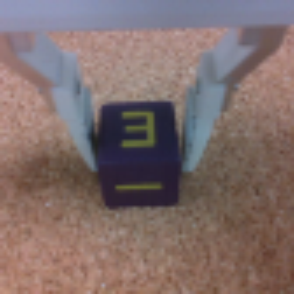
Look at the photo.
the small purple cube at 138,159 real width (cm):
3.2
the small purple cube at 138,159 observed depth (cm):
14.9
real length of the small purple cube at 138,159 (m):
0.046
